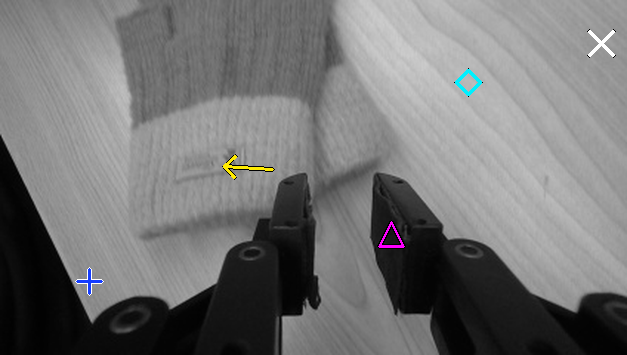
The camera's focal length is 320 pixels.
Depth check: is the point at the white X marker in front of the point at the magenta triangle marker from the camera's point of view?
No.
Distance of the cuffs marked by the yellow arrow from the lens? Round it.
The camera is separated from the cuffs marked by the yellow arrow by 14 centimetres.
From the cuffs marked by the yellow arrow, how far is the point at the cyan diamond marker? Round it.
The 3D distance between the cuffs marked by the yellow arrow and the point at the cyan diamond marker comes to 13 centimetres.
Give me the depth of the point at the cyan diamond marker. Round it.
The depth of the point at the cyan diamond marker is 16 centimetres.
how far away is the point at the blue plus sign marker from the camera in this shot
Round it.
Seen from the camera, the point at the blue plus sign marker lies at a depth of 16 centimetres.
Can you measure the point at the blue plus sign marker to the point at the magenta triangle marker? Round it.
Between the point at the blue plus sign marker and the point at the magenta triangle marker, the distance is 16 centimetres.
